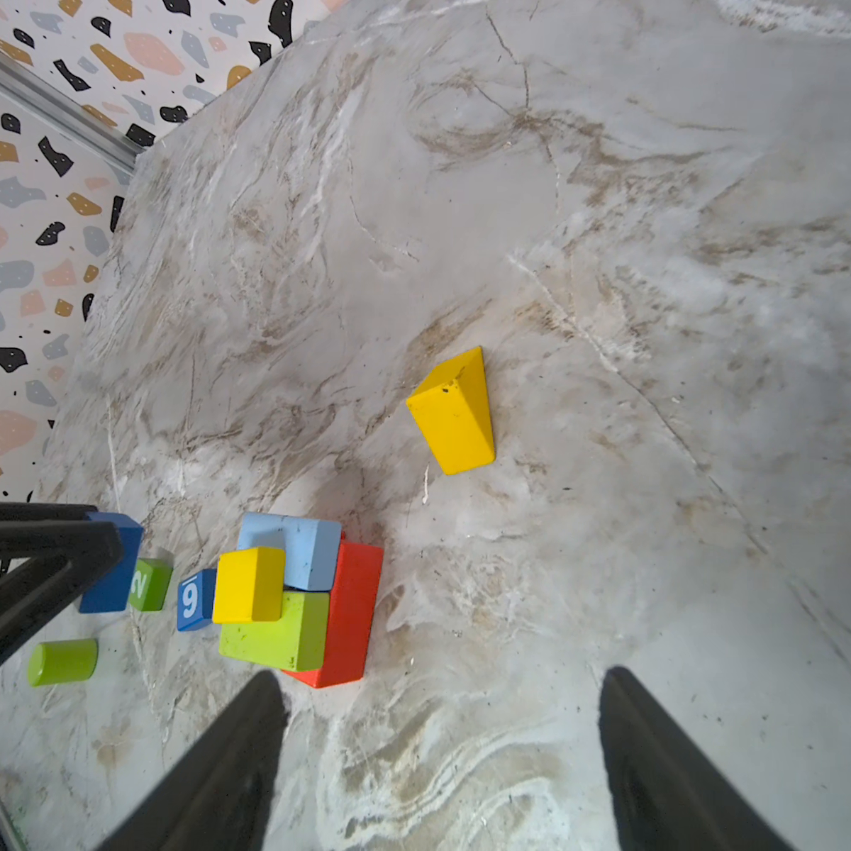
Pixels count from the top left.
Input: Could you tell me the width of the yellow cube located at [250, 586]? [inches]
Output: I'd put it at 1.3 in.
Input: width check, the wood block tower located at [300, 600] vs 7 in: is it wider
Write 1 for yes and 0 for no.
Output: 0
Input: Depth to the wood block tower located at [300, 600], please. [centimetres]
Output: About 20.9 cm.
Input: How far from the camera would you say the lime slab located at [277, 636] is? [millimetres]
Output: I'd say 210 mm.
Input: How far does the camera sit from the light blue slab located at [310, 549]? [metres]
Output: The depth is 0.212 m.
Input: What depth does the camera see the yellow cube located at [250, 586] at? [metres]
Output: Estimated at 0.207 m.
